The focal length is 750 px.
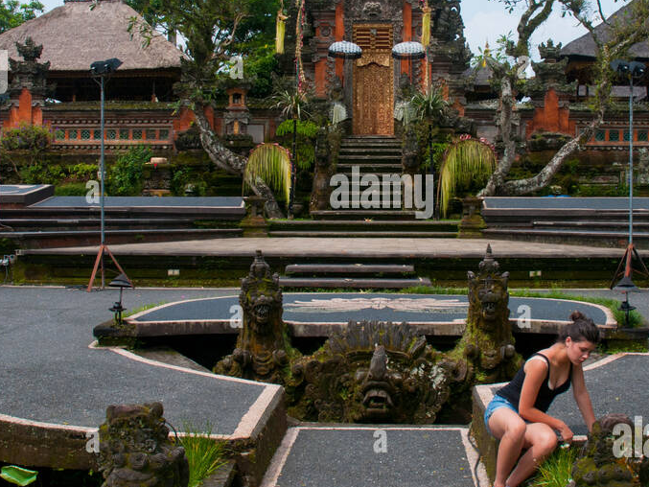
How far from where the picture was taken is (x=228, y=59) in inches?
875

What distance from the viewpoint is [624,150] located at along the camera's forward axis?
1889 centimetres

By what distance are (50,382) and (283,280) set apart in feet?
15.1

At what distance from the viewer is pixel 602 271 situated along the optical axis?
34.3ft

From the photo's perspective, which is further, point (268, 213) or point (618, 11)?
point (618, 11)

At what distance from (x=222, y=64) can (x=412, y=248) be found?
1194 centimetres

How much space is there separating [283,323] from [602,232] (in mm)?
7961

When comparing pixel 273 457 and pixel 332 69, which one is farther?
pixel 332 69

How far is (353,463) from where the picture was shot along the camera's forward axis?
4758mm

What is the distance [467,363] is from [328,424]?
1.31 m

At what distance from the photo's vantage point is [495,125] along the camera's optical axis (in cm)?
1982

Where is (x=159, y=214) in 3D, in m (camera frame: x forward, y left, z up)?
(15.45, 3.31, 0.59)

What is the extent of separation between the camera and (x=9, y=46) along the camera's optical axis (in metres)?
28.6

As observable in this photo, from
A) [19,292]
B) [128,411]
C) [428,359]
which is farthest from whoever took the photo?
[19,292]

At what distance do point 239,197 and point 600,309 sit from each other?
1053 cm

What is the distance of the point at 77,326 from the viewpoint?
7.86m

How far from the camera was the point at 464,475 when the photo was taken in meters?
4.52

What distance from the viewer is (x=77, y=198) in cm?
1670

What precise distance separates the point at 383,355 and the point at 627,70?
16.2 feet

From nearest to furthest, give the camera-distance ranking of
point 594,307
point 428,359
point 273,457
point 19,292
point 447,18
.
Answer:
point 273,457 < point 428,359 < point 594,307 < point 19,292 < point 447,18

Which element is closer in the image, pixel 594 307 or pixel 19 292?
pixel 594 307

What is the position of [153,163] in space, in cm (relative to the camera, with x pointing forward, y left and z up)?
(1910, 423, 200)

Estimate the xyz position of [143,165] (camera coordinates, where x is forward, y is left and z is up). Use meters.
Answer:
(19.34, 4.55, 1.98)
